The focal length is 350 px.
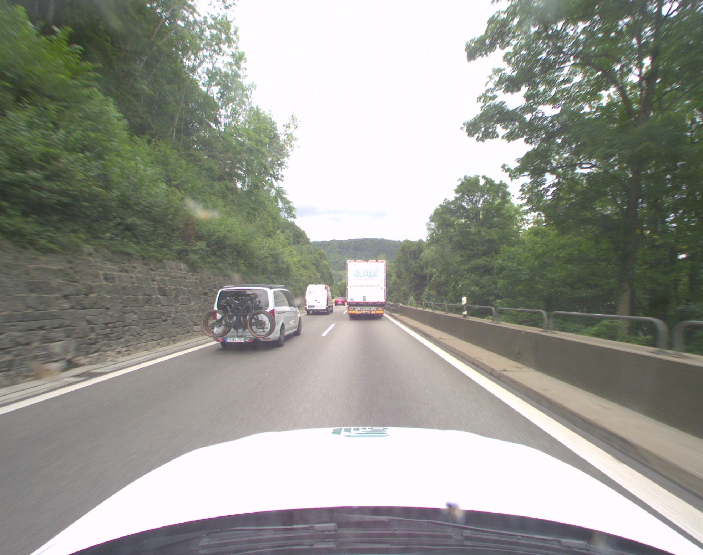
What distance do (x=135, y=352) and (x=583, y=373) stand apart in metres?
10.1

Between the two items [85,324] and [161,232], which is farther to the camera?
[161,232]

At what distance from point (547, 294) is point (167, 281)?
60.6ft

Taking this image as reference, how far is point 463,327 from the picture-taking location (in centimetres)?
1079

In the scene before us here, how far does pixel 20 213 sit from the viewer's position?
23.2ft

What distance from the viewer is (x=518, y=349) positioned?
7.06 meters

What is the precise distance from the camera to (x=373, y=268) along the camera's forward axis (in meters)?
21.9

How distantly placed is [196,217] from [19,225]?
8.42m

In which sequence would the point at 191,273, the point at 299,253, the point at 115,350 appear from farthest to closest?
the point at 299,253, the point at 191,273, the point at 115,350

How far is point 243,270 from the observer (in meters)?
19.5

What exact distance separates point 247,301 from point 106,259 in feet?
13.0

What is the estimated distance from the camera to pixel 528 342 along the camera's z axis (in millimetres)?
6622

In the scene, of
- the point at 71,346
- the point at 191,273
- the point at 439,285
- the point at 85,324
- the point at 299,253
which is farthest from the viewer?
the point at 299,253

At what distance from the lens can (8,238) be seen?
22.0 feet

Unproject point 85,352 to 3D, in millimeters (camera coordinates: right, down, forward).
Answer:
(-5874, 1644, 7650)

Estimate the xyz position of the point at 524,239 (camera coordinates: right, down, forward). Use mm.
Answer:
(15185, -3271, 30278)

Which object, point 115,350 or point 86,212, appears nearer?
point 115,350

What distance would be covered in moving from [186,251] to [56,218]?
5.99 meters

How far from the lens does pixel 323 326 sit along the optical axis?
58.0 ft

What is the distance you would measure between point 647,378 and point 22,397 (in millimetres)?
8704

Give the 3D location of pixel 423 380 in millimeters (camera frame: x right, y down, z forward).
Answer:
(1299, 1837, 6122)

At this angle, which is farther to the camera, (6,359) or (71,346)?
(71,346)

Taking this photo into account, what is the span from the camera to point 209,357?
825 centimetres
